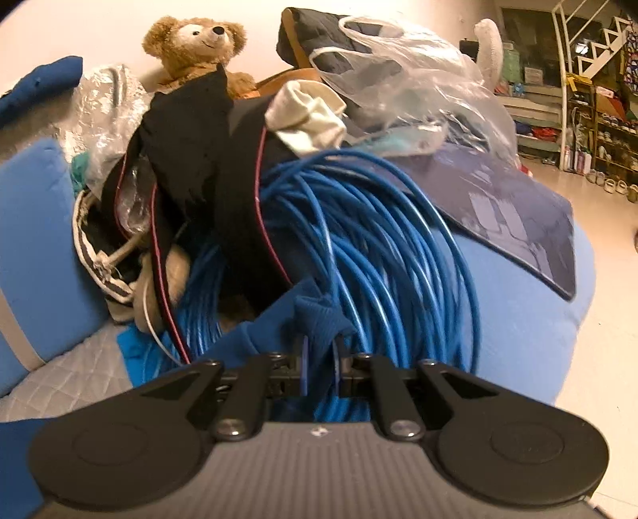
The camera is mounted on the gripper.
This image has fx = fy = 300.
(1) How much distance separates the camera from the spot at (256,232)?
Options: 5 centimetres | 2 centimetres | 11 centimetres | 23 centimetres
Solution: 23 centimetres
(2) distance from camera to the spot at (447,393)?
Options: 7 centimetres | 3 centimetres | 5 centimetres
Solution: 7 centimetres
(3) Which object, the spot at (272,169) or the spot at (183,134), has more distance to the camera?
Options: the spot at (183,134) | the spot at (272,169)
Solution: the spot at (183,134)
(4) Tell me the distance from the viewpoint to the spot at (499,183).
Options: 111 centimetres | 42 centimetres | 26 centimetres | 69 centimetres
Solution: 26 centimetres
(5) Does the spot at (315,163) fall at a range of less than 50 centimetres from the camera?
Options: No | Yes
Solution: Yes
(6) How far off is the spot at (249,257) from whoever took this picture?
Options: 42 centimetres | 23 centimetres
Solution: 23 centimetres
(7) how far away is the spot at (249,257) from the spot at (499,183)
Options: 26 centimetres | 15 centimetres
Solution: 26 centimetres
